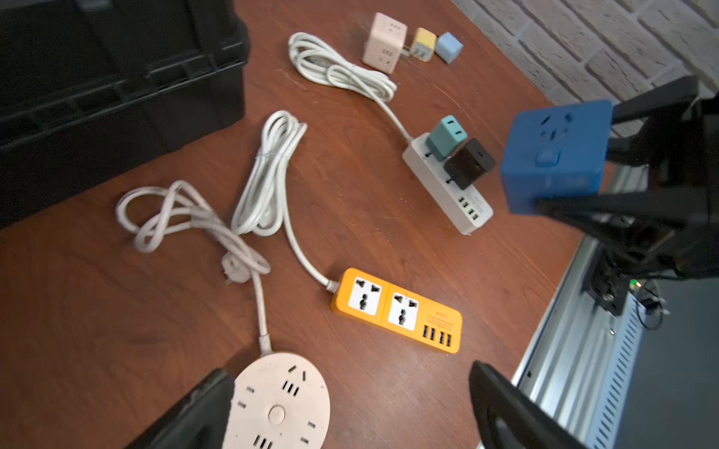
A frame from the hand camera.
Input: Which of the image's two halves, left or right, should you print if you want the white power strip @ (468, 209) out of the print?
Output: Left
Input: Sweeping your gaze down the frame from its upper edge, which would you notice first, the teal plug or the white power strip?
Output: The teal plug
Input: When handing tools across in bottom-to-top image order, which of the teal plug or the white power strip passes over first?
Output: The white power strip
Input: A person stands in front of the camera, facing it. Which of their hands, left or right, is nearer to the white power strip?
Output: Left
